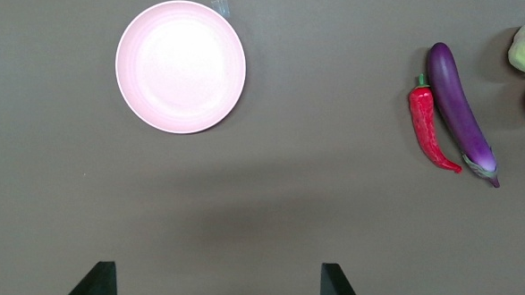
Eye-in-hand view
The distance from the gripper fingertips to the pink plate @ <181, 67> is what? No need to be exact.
About 419 millimeters.
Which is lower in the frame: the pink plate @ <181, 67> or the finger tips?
The finger tips.
